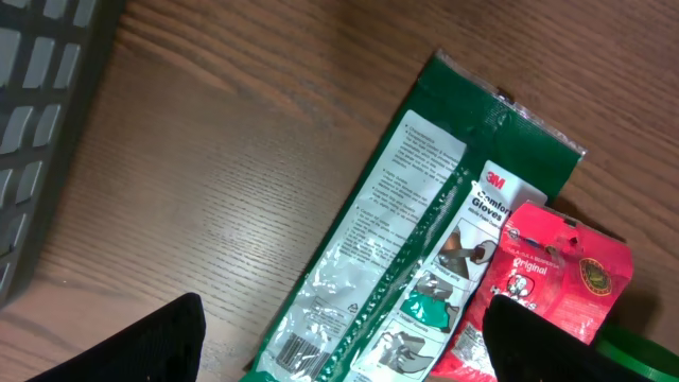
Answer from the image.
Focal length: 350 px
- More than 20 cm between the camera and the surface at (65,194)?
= yes
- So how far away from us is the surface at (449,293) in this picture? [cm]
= 26.5
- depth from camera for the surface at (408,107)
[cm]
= 24.8
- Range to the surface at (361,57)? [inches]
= 9.6
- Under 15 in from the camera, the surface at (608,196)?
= yes
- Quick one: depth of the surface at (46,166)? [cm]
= 21.1
